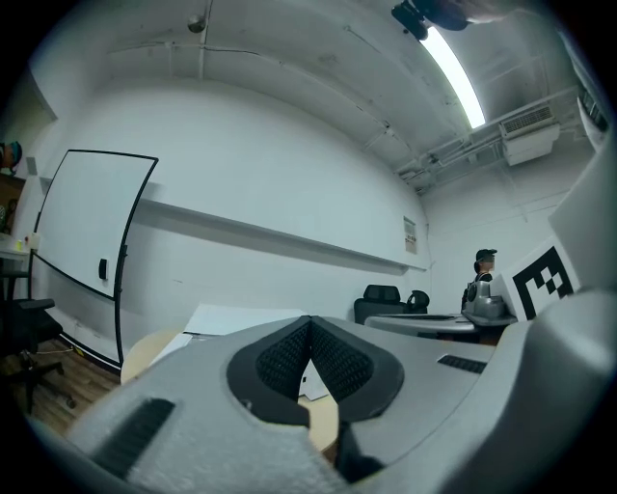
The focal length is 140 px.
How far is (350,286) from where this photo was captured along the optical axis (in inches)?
56.31

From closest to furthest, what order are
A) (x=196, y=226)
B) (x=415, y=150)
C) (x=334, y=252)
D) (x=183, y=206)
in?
(x=183, y=206), (x=196, y=226), (x=334, y=252), (x=415, y=150)

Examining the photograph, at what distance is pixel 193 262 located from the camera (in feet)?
2.824

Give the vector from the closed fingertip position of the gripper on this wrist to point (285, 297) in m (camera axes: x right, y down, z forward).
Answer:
(-0.190, 0.367, 1.006)

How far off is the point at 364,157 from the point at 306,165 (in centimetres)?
107.5

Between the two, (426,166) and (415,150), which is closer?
(415,150)

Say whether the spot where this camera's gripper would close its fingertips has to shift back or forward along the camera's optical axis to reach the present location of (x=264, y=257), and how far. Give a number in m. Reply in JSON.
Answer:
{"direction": "forward", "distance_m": 0.991}

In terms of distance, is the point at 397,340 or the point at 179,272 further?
the point at 179,272

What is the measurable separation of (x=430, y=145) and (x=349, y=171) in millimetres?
1412

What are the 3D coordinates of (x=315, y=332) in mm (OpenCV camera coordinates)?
(5, 63, 95)

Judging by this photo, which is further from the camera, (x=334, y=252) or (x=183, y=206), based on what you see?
(x=334, y=252)

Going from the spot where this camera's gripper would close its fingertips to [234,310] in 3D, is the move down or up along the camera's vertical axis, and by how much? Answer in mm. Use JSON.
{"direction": "down", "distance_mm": 190}

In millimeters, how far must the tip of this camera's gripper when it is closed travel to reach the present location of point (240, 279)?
1039

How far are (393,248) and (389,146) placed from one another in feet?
4.922

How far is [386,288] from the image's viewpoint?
124.2 centimetres

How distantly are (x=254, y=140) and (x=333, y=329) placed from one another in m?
1.463

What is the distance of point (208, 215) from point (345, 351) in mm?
1092

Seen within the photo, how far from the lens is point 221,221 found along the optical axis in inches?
37.37

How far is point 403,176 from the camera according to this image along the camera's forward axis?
2276 mm

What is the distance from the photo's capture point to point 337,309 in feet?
4.321

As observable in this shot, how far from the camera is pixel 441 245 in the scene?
227.6 cm

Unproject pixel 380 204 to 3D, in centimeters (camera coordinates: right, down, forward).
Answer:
(93.3, -53.6, 174.2)

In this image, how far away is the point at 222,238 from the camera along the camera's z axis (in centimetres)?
98.1

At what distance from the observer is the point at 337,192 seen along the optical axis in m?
1.397

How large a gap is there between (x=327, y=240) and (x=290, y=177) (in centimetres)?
63.3

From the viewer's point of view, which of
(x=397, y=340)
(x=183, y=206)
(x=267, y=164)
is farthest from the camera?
(x=267, y=164)

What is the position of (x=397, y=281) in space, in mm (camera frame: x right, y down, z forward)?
(1268, 514, 1850)
